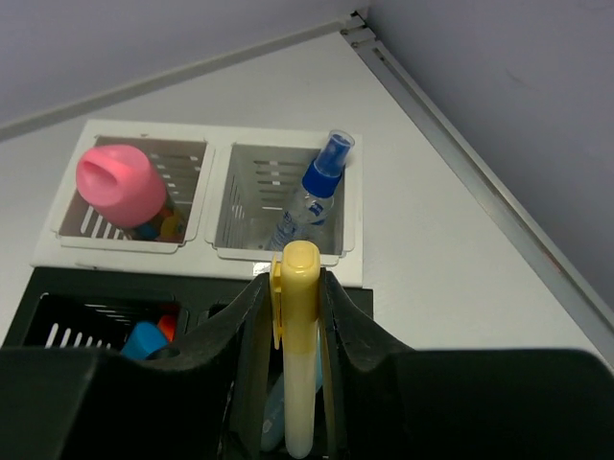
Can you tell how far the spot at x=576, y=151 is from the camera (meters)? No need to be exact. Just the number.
0.34
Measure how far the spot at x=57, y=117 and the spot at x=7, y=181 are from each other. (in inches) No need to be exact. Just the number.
4
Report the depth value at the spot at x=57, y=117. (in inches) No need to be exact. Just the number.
17
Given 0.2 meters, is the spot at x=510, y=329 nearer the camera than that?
no
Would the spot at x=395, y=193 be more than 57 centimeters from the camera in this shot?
no
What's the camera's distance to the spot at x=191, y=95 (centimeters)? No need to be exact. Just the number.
45
